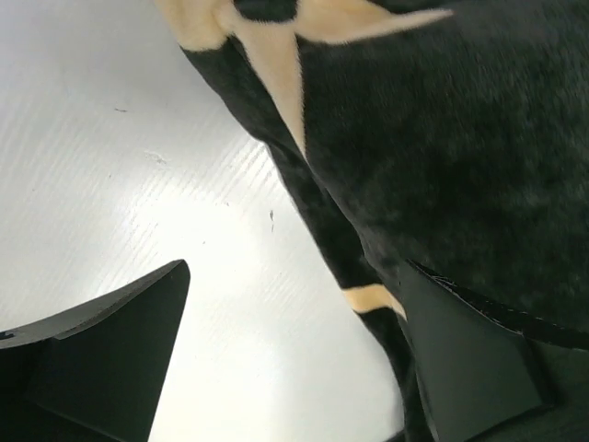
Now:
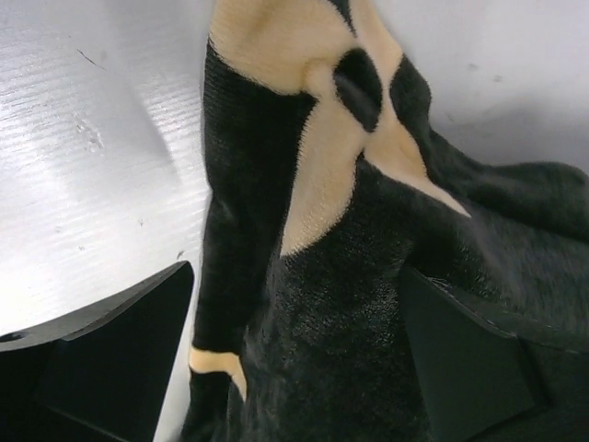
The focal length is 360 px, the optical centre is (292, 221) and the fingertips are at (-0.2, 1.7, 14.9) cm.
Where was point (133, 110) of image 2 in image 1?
[167, 118]
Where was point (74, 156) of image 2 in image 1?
[156, 178]
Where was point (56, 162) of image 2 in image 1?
[150, 189]
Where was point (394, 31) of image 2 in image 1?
out of view
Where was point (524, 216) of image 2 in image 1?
out of view
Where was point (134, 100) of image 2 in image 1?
[164, 112]
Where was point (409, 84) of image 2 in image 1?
out of view
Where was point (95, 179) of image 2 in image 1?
[179, 185]
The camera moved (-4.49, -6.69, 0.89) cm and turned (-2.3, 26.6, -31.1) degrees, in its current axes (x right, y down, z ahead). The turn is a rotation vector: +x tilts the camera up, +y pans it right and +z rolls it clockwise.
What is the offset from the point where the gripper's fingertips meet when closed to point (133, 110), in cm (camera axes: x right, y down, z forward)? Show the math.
In image 1: (167, 118)
Lens distortion: small
With the camera's turn undone = (167, 118) rotated by (2.3, -26.6, 31.1) degrees = (43, -47)
Parallax in y = -47 − 110 = -157 px
Pixels from centre = -47 − 221 = -268 px
Depth = (focal length × move down − pixels from centre × move ahead) / parallax = (360 × (-6.69) − (-268) × 0.89) / (-157) = (-2408.4 − (-238.52)) / (-157) = -2169.88 / (-157) = 13.8 cm
Right of the camera = (x − centre x) × depth / focal length = (133 − 292) × 13.8 / 360 = -6.1 cm
Down from the camera = (y − centre y) × depth / focal length = (110 − 221) × 13.8 / 360 = -4.3 cm
Offset = (right, down, depth) − fingertips = (-6.1, -4.3, 13.8) − (-0.2, 1.7, 14.9) = (-5.9, -6.0, -1.1) cm
Between the fingers? no
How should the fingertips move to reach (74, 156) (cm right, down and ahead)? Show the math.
In image 1: (156, 178)
Lens distortion: small
With the camera's turn undone = (156, 178) rotated by (2.3, -26.6, 31.1) degrees = (-19, 5)
Parallax in y = 5 − 156 = -151 px
Pixels from centre = 5 − 221 = -216 px
Depth = (focal length × move down − pixels from centre × move ahead) / parallax = (360 × (-6.69) − (-216) × 0.89) / (-151) = (-2408.4 − (-192.24)) / (-151) = -2216.16 / (-151) = 14.7 cm
Right of the camera = (x − centre x) × depth / focal length = (74 − 292) × 14.7 / 360 = -8.9 cm
Down from the camera = (y − centre y) × depth / focal length = (156 − 221) × 14.7 / 360 = -2.7 cm
Offset = (right, down, depth) − fingertips = (-8.9, -2.7, 14.7) − (-0.2, 1.7, 14.9) = (-8.7, -4.4, -0.2) cm
Between the fingers? no
